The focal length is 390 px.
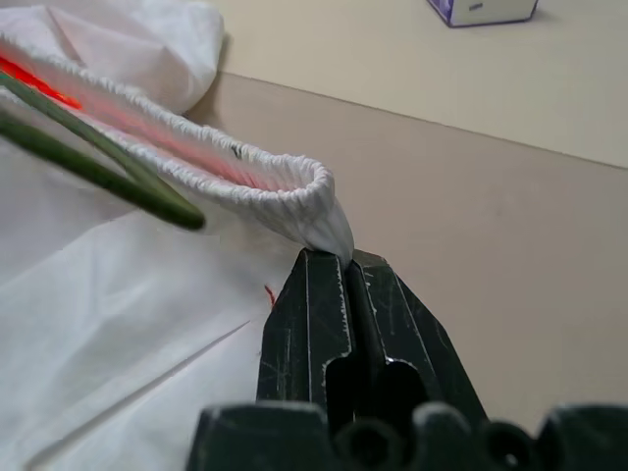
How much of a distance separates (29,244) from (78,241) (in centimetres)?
3.0

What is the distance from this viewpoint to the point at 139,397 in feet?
0.437

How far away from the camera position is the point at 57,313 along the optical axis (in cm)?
15.6

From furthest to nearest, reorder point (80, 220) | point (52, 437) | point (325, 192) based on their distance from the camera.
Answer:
point (80, 220) → point (52, 437) → point (325, 192)

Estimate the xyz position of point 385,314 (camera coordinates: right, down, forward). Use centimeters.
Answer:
(1.3, 1.4, 6.5)

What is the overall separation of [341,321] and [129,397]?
0.107 metres

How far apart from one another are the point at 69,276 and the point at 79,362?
41 mm

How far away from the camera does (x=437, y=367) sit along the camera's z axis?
0.059m

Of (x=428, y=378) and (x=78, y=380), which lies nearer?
(x=428, y=378)

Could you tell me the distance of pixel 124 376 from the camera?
138 millimetres

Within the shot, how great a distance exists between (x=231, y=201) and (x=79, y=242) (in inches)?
5.07

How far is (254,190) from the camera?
81 millimetres

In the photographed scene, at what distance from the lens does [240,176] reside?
9.2 centimetres

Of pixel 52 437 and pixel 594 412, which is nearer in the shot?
pixel 594 412

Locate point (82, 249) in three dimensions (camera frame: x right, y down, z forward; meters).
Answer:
(-0.102, 0.007, 0.173)

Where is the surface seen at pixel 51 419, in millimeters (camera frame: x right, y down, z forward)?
(-91, 65, 134)

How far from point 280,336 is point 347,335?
11 mm

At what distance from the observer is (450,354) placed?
0.062m

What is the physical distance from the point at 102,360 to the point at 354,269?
4.54 inches

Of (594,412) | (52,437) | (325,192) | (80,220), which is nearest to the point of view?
(594,412)

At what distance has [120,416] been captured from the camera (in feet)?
0.429

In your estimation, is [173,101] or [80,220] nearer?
[80,220]

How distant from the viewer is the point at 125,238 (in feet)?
0.564
